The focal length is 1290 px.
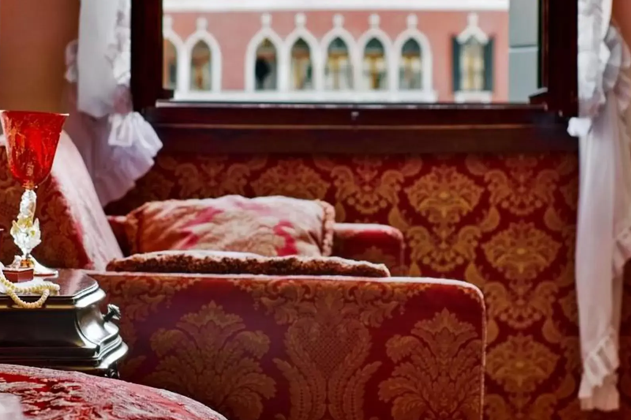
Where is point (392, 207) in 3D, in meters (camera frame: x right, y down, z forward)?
(0.24, -0.01, 4.05)

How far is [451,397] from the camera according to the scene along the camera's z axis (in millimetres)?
2530

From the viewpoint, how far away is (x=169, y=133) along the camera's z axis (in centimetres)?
397

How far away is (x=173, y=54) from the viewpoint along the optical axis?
17.9 feet

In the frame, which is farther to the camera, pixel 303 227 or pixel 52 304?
pixel 303 227

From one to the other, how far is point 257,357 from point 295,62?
3.52 m

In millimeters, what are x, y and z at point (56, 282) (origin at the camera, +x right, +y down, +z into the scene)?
(-462, 129, 2276)

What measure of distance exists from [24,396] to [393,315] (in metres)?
1.30

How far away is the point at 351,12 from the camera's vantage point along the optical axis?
547cm

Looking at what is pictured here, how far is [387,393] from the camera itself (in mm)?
2523

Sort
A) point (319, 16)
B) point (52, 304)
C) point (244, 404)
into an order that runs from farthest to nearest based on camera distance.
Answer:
point (319, 16), point (244, 404), point (52, 304)

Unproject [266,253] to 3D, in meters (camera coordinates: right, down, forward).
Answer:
(-0.12, 0.11, 3.18)

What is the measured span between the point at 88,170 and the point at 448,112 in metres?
1.12

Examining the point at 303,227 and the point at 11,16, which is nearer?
the point at 303,227

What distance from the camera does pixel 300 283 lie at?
251 centimetres

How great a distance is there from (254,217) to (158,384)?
89cm

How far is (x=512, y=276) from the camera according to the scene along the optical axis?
4077mm

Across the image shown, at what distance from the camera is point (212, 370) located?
2.50m

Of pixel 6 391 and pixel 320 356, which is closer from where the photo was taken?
pixel 6 391

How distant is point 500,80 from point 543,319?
1837 mm

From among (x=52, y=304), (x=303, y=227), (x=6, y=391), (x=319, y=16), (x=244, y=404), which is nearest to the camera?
(x=6, y=391)

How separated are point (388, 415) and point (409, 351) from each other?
13 cm

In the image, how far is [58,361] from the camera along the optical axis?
2.08 meters
